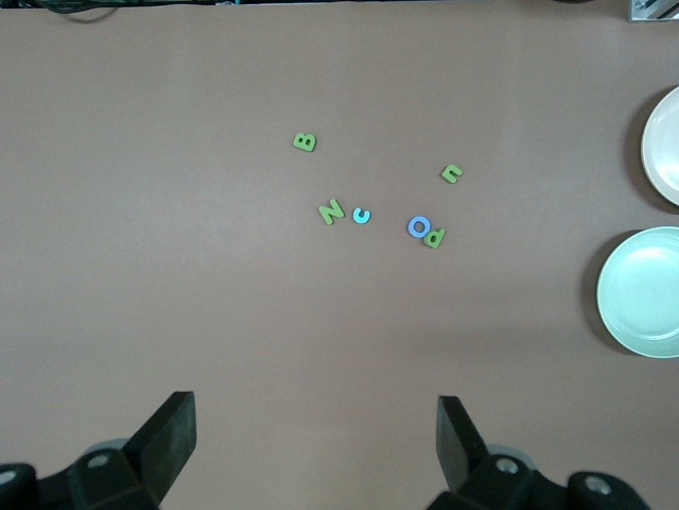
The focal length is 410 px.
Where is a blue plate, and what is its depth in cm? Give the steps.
Pixel: (638, 289)
Edges: (638, 234), (638, 353)
Size in the image = 353 - 234 = 119 px
True size ≈ 18.0 cm
Depth = focal length * true size / size in the image = 410 * 18.0 / 119 = 62.0 cm
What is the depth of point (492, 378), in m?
0.648
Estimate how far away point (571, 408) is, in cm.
64.7
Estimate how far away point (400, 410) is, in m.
0.654
